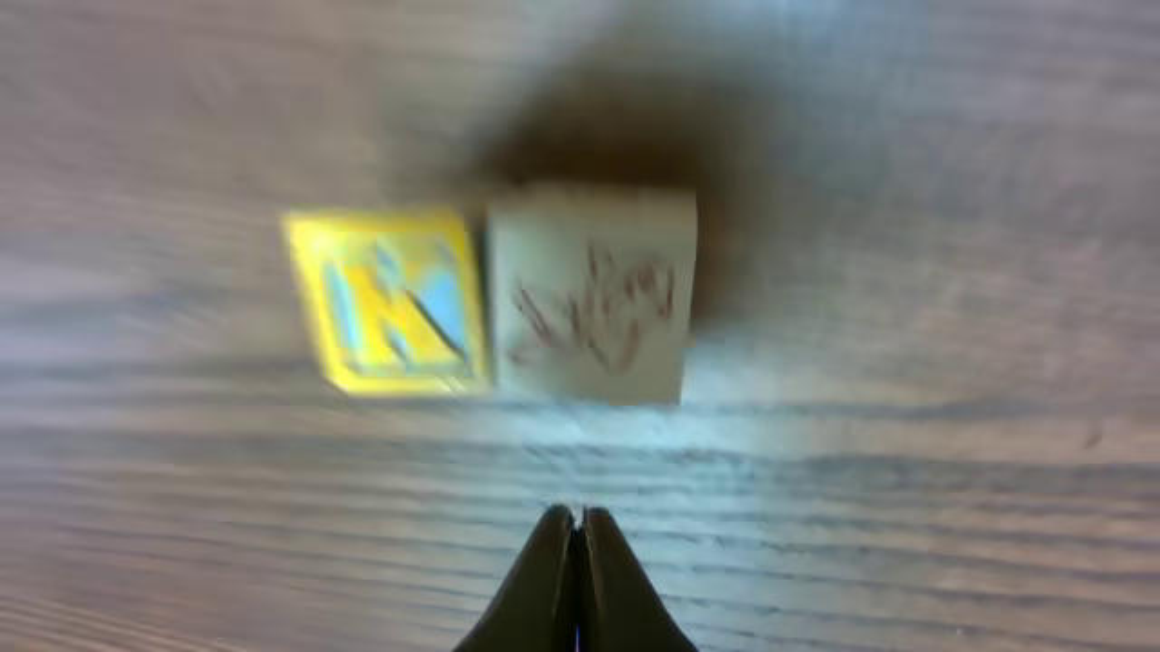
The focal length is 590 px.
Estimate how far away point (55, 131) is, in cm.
13.0
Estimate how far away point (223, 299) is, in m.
0.138
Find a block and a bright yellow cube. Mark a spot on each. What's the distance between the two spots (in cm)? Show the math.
Block: at (593, 245), depth ≈ 8.6 cm
Bright yellow cube: at (388, 272), depth ≈ 9.4 cm
Difference in the image plane ≈ 3.3 cm
Depth difference = 9.4 - 8.6 = 0.8 cm
Straight-line distance = √(difference in the image plane² + depth difference²) = √(3.3² + 0.8²) = 3.4 cm
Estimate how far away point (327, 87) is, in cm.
11.6
